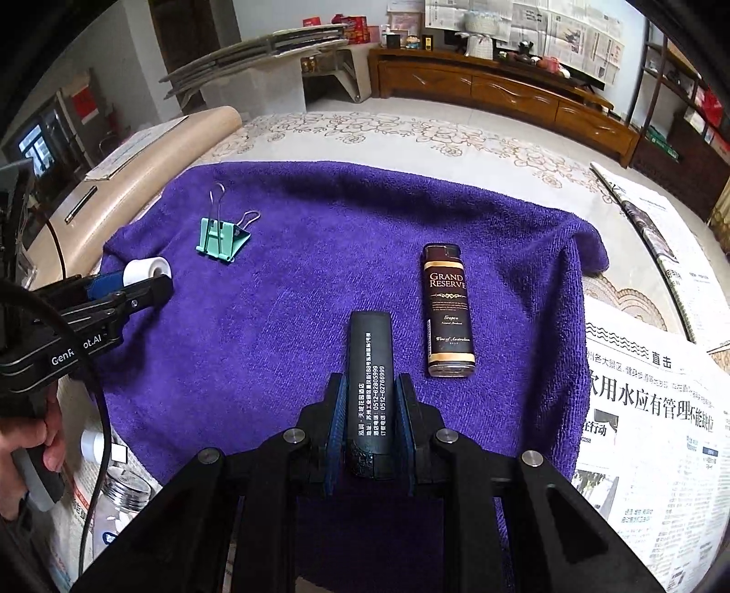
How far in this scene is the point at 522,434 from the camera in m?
0.108

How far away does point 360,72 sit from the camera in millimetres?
1335

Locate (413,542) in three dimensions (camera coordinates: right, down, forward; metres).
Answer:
(0.018, 0.097, 0.088)

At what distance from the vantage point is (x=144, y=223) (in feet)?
0.599

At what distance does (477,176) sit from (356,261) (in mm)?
154

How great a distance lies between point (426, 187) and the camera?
16.2cm

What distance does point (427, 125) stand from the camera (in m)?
0.294

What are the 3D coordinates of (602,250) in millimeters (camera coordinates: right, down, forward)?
(157, -42, 139)

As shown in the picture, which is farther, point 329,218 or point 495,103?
point 495,103

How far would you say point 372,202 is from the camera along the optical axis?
7.18 inches

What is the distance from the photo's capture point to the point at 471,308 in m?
0.147

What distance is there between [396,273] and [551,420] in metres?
0.115

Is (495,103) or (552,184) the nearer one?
(552,184)

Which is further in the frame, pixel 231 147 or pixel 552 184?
pixel 231 147

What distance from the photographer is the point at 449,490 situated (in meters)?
0.058

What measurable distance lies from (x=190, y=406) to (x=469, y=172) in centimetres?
28.6

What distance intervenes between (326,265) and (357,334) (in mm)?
58

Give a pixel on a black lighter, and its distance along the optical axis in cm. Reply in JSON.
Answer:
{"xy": [371, 383], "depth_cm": 11.9}
